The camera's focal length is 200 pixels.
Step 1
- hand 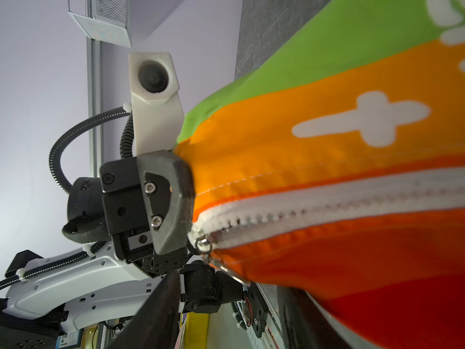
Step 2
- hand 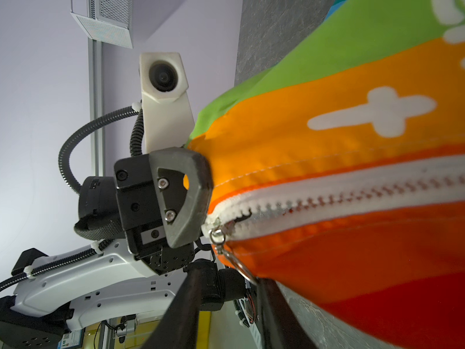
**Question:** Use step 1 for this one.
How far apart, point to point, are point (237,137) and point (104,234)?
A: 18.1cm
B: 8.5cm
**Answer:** A

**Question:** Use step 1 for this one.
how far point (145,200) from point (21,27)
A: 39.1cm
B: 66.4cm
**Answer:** B

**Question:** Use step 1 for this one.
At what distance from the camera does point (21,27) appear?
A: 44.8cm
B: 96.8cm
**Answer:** A

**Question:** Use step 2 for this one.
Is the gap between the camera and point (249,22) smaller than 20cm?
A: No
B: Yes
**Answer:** A

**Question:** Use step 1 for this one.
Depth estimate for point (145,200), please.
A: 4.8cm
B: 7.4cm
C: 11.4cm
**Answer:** C

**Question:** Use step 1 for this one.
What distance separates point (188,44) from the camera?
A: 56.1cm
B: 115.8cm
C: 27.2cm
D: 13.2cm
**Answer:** A

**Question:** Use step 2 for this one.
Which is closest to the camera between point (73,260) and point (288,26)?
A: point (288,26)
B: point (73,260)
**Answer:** B

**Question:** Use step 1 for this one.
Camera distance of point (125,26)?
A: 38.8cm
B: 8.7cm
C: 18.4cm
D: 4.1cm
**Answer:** A

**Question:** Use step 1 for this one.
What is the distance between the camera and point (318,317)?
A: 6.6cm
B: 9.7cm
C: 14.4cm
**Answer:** A

